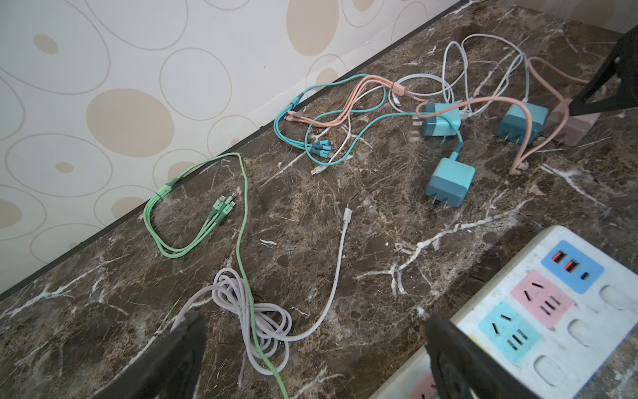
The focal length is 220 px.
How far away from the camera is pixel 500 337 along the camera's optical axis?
0.617 feet

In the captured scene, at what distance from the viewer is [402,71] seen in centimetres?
41.7

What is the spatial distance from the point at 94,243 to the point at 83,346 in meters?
0.152

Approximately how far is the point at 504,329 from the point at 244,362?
10.04 inches

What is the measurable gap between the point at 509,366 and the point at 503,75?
0.393 metres

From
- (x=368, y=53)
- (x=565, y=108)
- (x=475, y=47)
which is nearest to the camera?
(x=565, y=108)

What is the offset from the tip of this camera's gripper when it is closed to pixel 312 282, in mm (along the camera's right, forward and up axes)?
(-4, 177, -43)

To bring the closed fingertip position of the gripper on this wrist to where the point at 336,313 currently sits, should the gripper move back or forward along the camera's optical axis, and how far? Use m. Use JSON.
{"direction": "forward", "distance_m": 0.156}

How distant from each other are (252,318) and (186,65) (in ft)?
1.128

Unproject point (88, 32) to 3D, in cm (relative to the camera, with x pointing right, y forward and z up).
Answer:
(-26.8, 26.2, 18.4)

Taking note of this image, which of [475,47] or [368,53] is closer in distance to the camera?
[475,47]

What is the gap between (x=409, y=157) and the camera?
326 mm

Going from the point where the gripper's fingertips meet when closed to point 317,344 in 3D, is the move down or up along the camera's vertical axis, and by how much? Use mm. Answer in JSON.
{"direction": "down", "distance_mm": 94}

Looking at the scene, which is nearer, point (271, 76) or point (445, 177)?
point (445, 177)

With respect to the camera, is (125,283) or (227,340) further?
(125,283)

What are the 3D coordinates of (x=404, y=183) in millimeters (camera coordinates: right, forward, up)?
(123, 308, 22)

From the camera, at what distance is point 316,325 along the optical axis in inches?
9.22

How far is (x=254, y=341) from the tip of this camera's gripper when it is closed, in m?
0.175

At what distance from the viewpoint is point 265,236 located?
0.314m

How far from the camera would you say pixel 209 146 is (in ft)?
1.407

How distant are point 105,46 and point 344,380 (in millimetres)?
454

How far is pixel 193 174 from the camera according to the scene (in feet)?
1.354

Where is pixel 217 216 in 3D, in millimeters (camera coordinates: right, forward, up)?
(-151, 343, -23)

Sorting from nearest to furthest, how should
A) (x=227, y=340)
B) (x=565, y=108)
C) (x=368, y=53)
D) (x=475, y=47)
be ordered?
1. (x=227, y=340)
2. (x=565, y=108)
3. (x=475, y=47)
4. (x=368, y=53)

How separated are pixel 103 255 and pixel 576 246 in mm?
606

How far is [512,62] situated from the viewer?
1.210ft

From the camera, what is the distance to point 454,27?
44.7 cm
